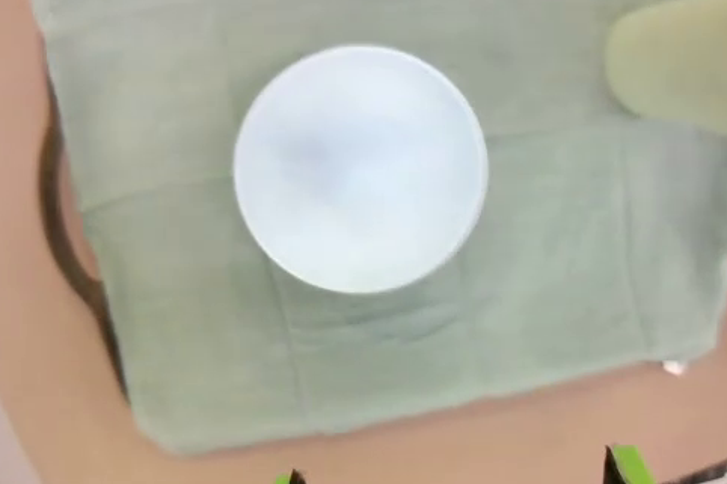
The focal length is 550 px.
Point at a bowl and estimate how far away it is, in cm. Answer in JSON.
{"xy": [361, 171], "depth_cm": 26.3}
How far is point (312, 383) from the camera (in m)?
0.310
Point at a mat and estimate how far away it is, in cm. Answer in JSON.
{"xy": [389, 341], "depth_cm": 31.9}
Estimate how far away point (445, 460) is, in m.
0.385
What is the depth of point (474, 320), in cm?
33.0
